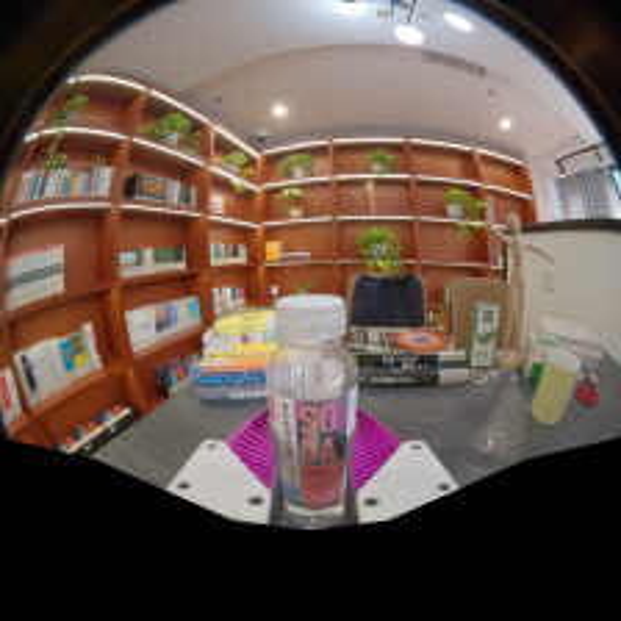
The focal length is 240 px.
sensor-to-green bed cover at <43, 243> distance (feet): Green bed cover not visible
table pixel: <417, 422>
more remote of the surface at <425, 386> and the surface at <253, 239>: surface at <253, 239>
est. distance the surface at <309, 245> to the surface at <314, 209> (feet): 1.3
